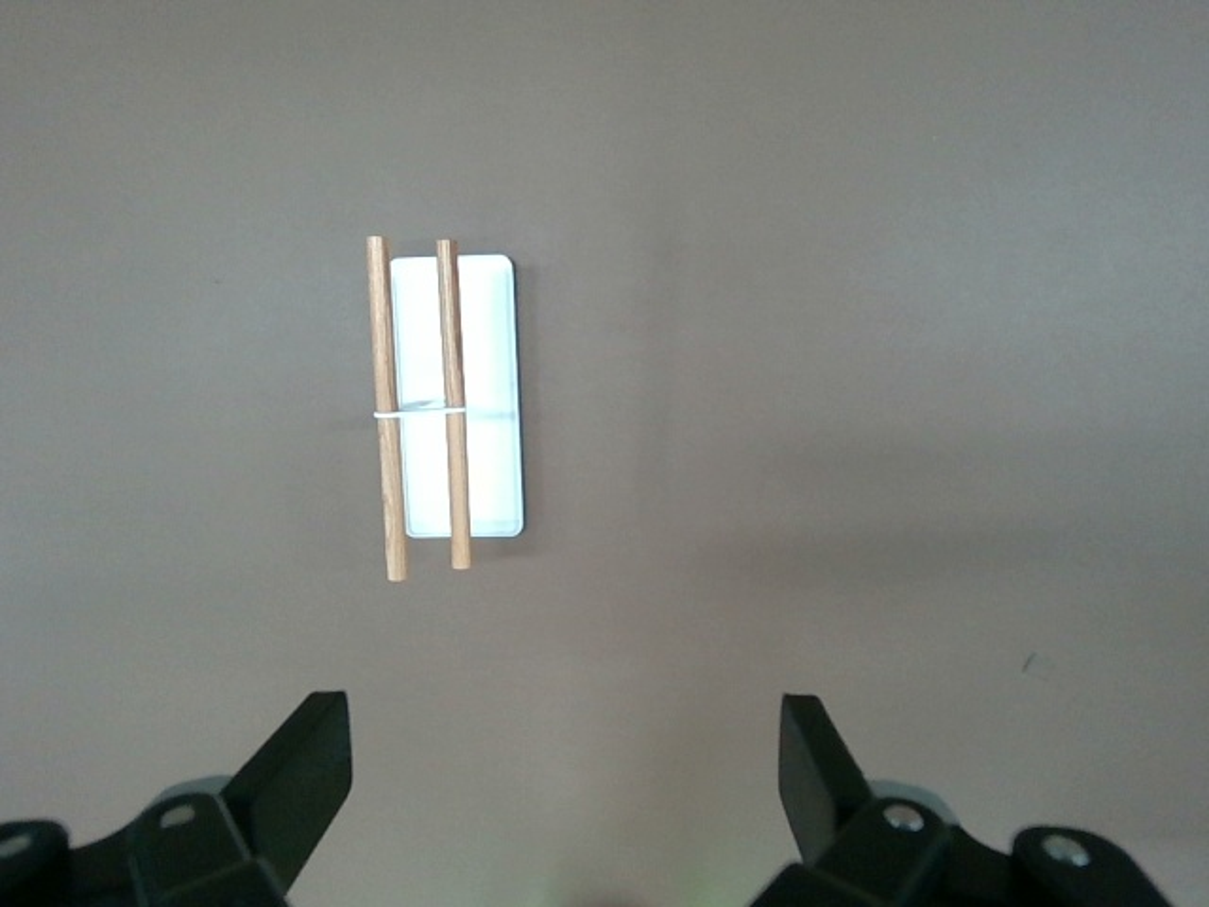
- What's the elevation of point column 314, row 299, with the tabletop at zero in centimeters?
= 0.0
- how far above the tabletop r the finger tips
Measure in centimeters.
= 47.9
